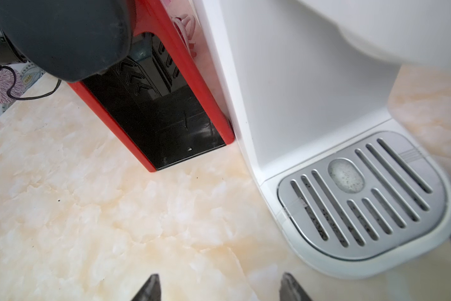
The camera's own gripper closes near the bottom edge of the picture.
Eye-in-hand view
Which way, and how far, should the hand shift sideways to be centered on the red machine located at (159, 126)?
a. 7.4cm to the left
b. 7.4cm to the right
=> a.
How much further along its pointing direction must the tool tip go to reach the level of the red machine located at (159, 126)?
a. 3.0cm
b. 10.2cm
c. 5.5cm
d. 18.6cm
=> d.
